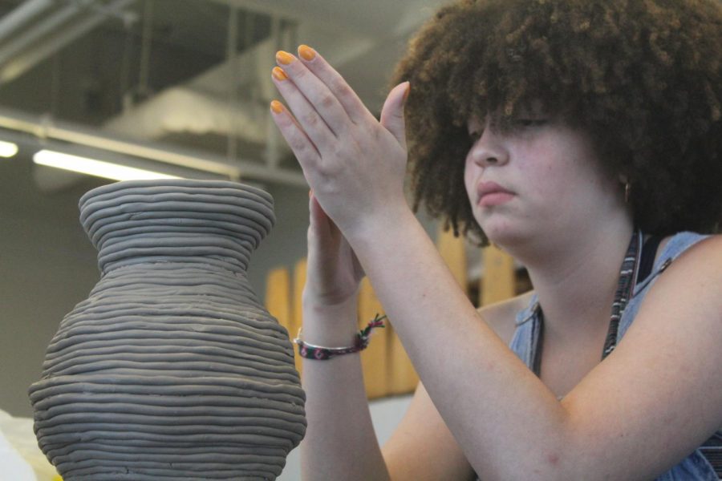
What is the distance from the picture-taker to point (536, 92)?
114 centimetres

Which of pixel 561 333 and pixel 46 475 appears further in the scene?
pixel 561 333

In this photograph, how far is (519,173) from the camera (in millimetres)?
1104

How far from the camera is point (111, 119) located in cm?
561

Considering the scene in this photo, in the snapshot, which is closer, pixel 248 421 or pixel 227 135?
pixel 248 421

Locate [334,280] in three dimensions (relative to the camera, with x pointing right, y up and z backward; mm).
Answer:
(-25, -38, -1035)

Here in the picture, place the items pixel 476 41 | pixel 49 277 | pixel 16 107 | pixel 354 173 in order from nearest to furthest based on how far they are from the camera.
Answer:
pixel 354 173
pixel 49 277
pixel 476 41
pixel 16 107

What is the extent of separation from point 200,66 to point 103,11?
1.01 meters

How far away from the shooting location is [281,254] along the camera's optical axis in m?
4.98

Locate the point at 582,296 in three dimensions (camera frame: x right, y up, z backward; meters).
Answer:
(0.25, -0.06, -1.20)

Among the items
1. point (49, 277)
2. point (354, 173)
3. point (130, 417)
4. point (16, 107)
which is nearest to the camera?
point (130, 417)

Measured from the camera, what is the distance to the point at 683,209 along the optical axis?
1.26 metres

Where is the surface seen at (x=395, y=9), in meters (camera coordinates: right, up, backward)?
(0.15, 0.97, -4.54)

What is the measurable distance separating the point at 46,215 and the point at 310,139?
17.8 inches

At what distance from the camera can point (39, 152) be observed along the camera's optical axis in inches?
172

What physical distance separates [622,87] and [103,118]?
4.80 m

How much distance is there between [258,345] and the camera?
741 mm

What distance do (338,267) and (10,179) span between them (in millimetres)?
529

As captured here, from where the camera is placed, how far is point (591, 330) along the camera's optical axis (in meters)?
1.20

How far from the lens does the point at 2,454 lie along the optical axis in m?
0.89

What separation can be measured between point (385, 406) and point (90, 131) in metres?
2.01

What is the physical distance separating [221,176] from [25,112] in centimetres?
94

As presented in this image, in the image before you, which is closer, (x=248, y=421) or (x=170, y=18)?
(x=248, y=421)
